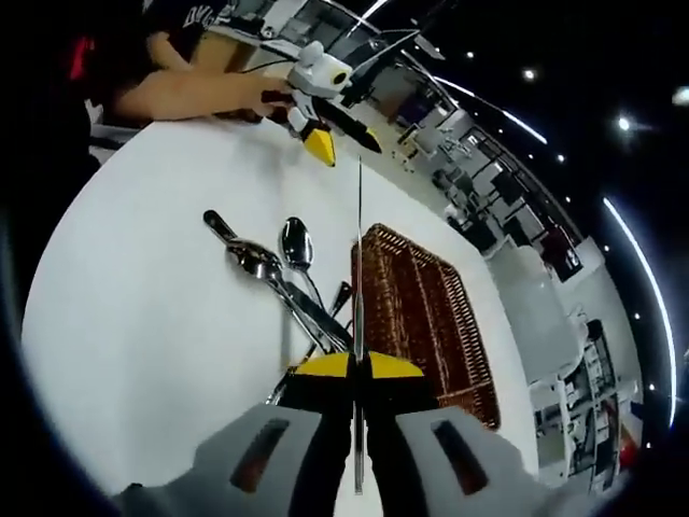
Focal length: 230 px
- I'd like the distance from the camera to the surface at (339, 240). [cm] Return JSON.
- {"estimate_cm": 34.8}
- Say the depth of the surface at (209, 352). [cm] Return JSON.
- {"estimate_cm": 14.9}
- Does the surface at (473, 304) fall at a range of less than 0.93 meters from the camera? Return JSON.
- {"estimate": true}
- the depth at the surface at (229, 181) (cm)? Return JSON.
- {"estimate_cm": 26.5}
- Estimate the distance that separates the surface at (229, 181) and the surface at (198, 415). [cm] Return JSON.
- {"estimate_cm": 27.7}
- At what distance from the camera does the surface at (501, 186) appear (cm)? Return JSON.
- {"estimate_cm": 339.1}
